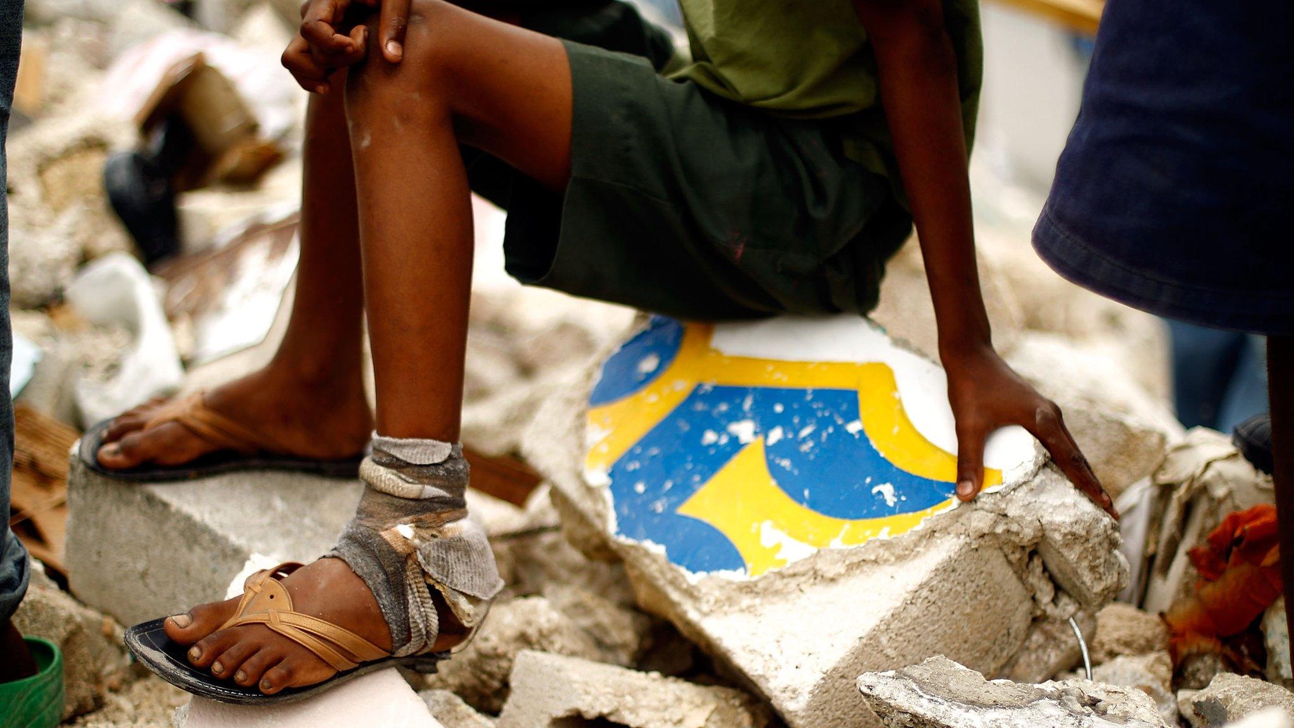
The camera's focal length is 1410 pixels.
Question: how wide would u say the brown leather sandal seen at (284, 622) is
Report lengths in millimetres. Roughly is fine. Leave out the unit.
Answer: 81

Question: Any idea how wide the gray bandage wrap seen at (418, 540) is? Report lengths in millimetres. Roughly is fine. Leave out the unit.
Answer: 100

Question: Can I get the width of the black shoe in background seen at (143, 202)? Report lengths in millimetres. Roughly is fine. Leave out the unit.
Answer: 79

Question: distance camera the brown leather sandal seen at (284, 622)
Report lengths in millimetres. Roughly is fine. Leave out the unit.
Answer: 859

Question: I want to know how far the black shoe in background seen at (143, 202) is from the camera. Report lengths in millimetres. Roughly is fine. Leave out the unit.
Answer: 1780

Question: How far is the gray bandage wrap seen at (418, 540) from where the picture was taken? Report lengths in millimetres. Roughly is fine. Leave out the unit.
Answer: 911

